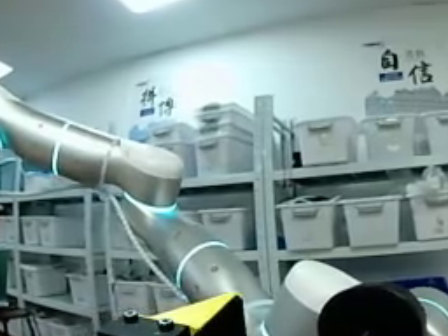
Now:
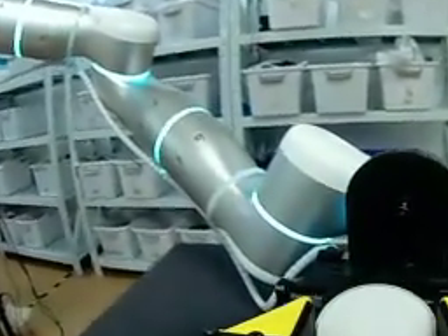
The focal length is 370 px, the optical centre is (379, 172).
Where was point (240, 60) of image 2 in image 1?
[274, 195]
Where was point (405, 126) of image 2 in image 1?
[438, 255]
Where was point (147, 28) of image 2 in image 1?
[173, 165]
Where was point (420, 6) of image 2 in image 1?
[445, 134]
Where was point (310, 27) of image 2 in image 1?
[341, 162]
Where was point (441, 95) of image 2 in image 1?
out of view
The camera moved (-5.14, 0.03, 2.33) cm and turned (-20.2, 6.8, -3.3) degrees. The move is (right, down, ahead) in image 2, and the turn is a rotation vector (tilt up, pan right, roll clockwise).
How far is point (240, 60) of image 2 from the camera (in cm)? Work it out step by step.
In image 1: (274, 195)
Lens distortion: too large to triangulate
Estimated depth ≈ 163.5 cm
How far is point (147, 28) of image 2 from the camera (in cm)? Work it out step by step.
In image 1: (173, 165)
Lens distortion: too large to triangulate
Estimated depth ≈ 44.1 cm
